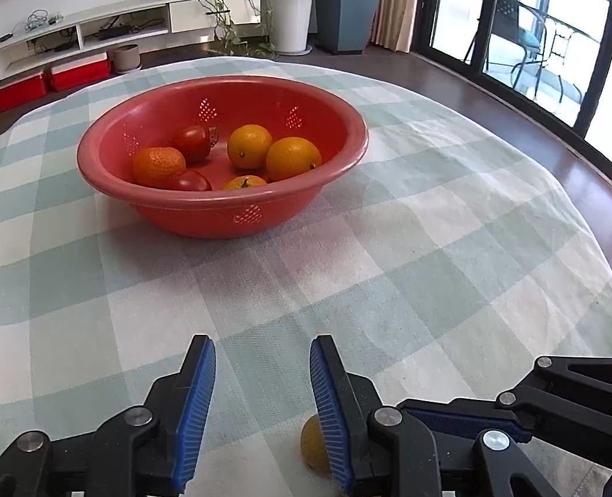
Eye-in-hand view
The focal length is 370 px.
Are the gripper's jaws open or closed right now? The gripper is open.
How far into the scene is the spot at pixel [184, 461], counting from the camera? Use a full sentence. The z-distance from the camera to the spot at pixel [184, 461] is 6.7 centimeters.
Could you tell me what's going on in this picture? A black and blue gripper reaches over a table with a checked tablecloth, where a red colander holds some orange and red fruit.
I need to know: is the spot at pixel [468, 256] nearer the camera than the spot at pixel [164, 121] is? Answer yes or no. yes
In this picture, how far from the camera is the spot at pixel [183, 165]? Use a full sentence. The scene depth at the spot at pixel [183, 165] is 25.2 centimeters.
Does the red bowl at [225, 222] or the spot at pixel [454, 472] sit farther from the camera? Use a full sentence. In terms of distance to the camera, between the red bowl at [225, 222] and the spot at pixel [454, 472] the larger belongs to the red bowl at [225, 222].
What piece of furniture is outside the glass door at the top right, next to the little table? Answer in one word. Chair
